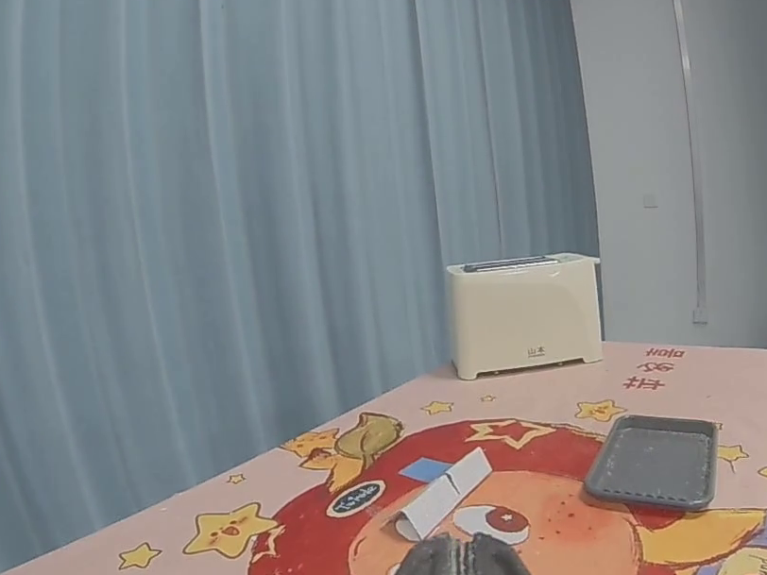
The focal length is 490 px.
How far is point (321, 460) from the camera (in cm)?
50.0
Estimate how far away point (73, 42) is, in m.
0.70
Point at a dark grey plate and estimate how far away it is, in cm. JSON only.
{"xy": [657, 459], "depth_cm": 42.3}
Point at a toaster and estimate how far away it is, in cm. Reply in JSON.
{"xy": [519, 312], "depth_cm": 70.1}
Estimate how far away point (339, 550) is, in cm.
34.7
